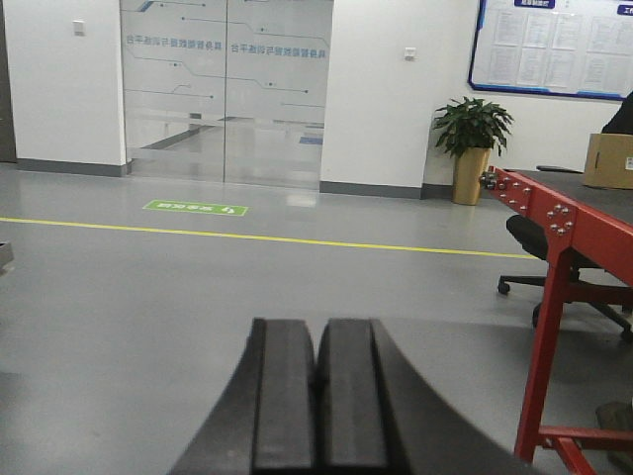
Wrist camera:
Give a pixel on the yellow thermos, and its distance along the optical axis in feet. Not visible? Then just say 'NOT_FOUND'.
NOT_FOUND

Let me know whether the package seen at <610, 161> is farther from the camera than 2 feet. Return a boolean. Not visible? Then just say 'NOT_FOUND'.
True

Does the photo show a green floor sign? Return a boolean.
True

At which pixel can you see a potted plant, and how far away, in feet? Not visible? Then just say 'NOT_FOUND'.
<472, 134>, 14.3 feet

Find a notice board. Give the pixel, then the depth in feet. Not visible? Then just say 'NOT_FOUND'.
<554, 45>, 14.7 feet

What's the distance from my viewpoint to pixel <277, 378> in feet? Reply in plain English.
In this image, the depth of pixel <277, 378> is roughly 0.3 feet.

